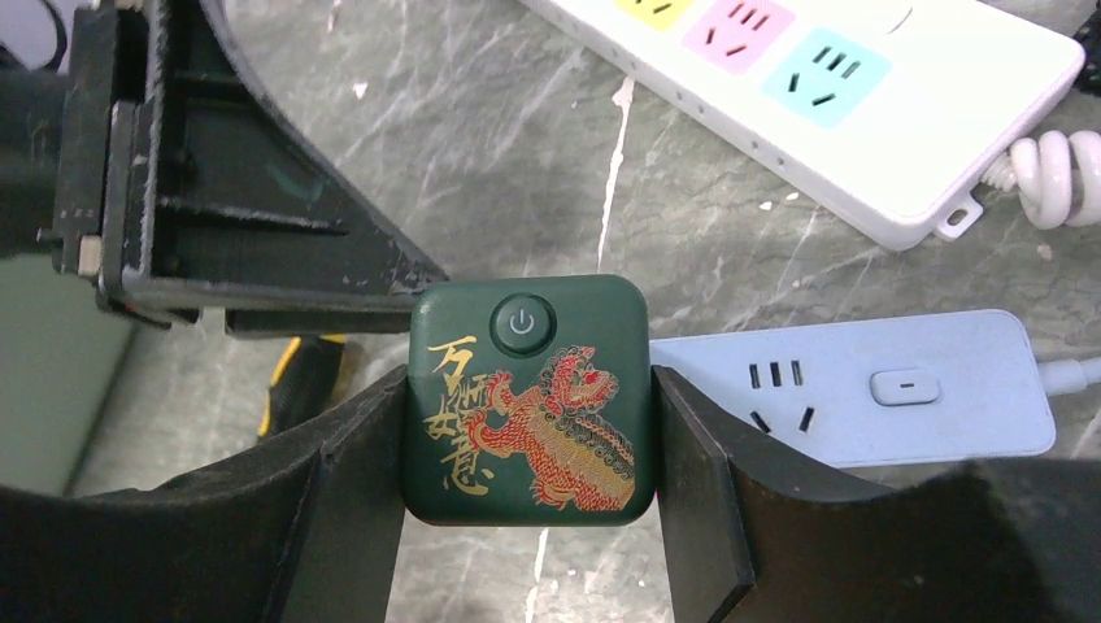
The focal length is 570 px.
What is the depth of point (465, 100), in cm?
31.4
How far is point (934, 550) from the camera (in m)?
0.043
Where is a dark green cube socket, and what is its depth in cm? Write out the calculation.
Location: (529, 444)
Opposite edges: (530, 279), (530, 525)
Apparent size = 525 − 279 = 246 px
Actual size ≈ 5.4 cm
Depth = focal length × actual size ÷ apparent size = 570 × 5.4 ÷ 246 = 12.5 cm
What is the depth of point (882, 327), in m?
0.171
